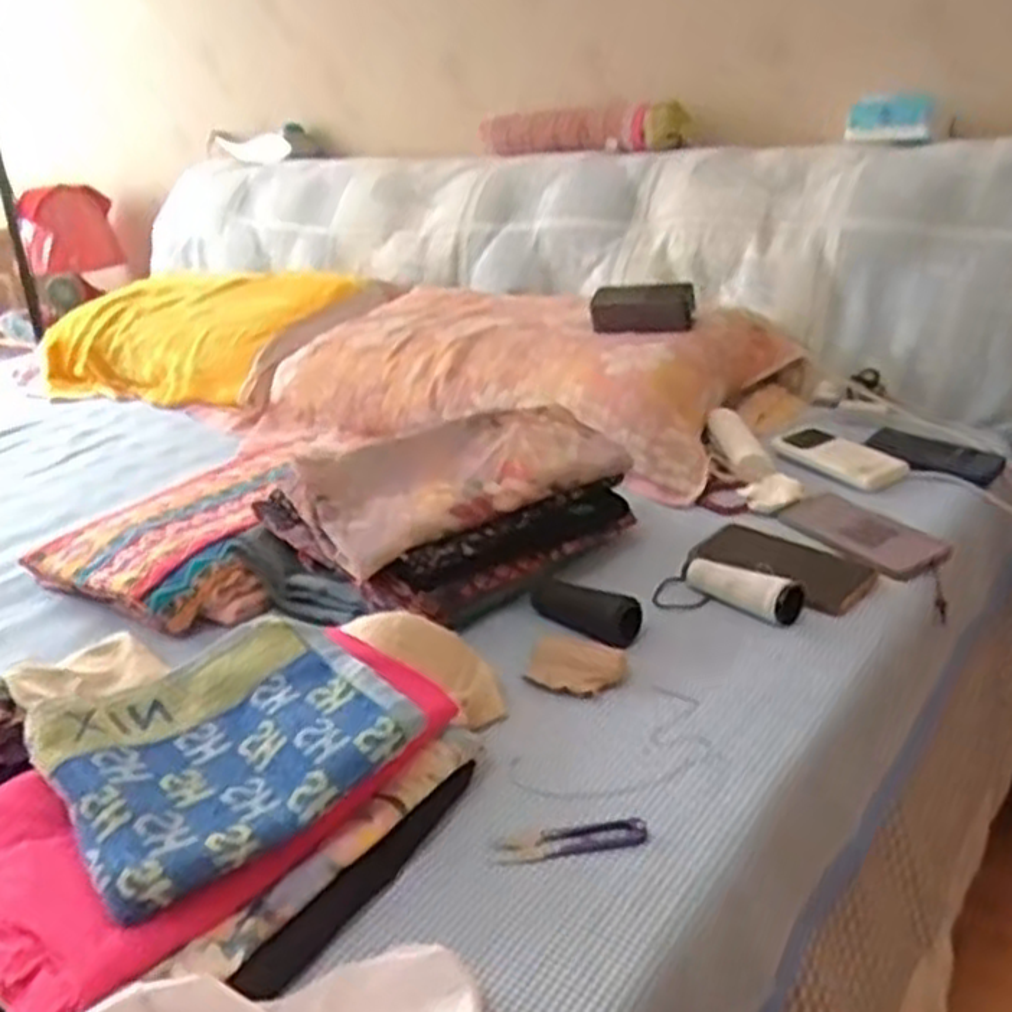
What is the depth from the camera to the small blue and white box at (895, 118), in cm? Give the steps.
Edge pixels: (846, 117), (935, 117)
Physical size across the line of sight ≈ 12.3 cm
Apparent size = 935 − 846 = 89 px
Focal length ≈ 1000 px
Distance from the camera = focal length × physical size / apparent size = 1000 × 12.3 / 89 = 138.2 cm
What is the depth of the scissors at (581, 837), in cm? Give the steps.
Edge pixels: (495, 854), (648, 829)
Physical size across the line of sight ≈ 10.2 cm
Apparent size = √((648 − 495)² + (854 − 829)²) = 155 px
Distance from the camera = focal length × physical size / apparent size = 1000 × 10.2 / 155 = 65.8 cm
